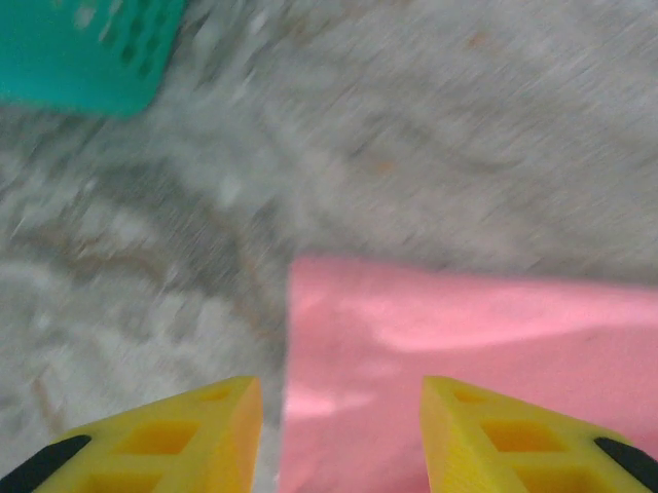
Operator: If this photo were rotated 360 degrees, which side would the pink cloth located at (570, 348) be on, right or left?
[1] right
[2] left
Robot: 1
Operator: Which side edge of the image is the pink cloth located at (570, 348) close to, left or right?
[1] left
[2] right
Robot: 2
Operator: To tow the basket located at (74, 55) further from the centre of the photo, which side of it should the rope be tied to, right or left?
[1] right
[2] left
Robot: 2
